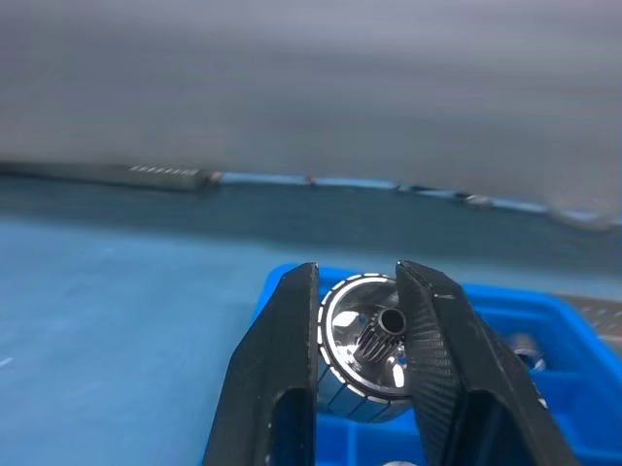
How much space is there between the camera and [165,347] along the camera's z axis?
0.288 meters

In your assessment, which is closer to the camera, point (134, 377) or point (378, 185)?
point (134, 377)

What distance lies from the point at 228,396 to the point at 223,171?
59.8cm

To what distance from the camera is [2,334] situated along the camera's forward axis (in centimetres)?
28.5

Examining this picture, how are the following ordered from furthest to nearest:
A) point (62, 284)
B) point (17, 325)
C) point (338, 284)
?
point (62, 284)
point (17, 325)
point (338, 284)

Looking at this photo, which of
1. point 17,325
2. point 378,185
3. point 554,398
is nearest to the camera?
point 554,398

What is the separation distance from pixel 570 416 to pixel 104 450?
0.287 m

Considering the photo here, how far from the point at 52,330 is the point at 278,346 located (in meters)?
0.304

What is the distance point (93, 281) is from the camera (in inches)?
14.05

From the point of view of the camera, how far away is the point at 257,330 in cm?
7.1

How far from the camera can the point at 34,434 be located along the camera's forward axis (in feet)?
0.711

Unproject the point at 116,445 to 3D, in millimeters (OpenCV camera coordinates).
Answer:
(-111, 119, 215)

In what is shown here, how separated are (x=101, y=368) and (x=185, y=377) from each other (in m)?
0.059

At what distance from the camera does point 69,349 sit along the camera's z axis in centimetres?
27.7

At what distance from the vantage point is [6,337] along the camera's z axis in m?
0.282

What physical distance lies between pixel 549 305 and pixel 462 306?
26.9cm

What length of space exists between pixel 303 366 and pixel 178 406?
0.217 m

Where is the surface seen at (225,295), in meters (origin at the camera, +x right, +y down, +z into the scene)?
(-0.079, 0.056, 0.356)

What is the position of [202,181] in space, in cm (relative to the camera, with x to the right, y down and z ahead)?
(-17.3, -8.6, 60.9)

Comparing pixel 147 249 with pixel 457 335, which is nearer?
pixel 457 335

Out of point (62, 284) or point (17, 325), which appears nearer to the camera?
point (17, 325)

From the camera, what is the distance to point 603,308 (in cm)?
34.1

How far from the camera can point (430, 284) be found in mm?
81
